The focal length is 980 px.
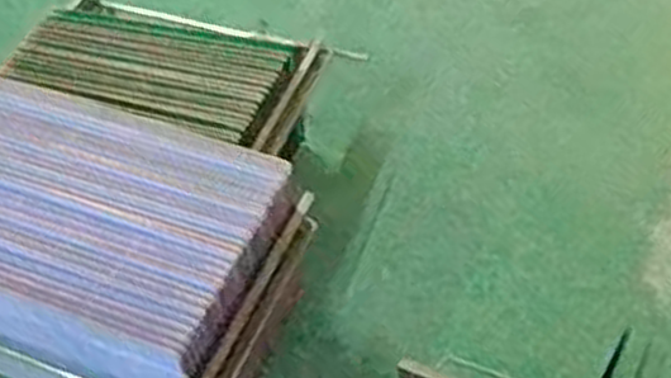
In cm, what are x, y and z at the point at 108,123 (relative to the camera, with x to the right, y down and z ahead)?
(-36.7, -10.5, 156.9)

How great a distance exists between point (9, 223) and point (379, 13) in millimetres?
1085

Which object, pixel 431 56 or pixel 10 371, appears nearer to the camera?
pixel 10 371

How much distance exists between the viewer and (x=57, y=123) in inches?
61.34

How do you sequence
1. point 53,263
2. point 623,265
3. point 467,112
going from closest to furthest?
point 53,263 < point 623,265 < point 467,112

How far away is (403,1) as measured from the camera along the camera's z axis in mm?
2301

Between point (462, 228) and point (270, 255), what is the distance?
1.626ft

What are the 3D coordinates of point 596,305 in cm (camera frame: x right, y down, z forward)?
(47.9, 21.2, 180.8)

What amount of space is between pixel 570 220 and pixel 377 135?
1.378ft

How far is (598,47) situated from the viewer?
7.050 feet

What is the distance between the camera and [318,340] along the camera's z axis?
1.74m

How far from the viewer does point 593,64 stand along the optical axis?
2119 millimetres

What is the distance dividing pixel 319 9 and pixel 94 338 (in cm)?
109.0

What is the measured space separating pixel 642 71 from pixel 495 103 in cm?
33.0

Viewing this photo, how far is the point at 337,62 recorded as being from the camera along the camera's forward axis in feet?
6.84

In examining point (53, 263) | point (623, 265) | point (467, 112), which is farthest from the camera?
point (467, 112)

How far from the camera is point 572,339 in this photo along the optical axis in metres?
1.80

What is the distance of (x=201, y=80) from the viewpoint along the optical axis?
5.765 feet

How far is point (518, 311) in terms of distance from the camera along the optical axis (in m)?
1.82

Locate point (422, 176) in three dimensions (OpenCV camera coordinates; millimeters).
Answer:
(172, -24, 1944)

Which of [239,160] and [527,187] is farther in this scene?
[527,187]

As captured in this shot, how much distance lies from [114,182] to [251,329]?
1.030 feet

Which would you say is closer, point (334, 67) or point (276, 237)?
point (276, 237)
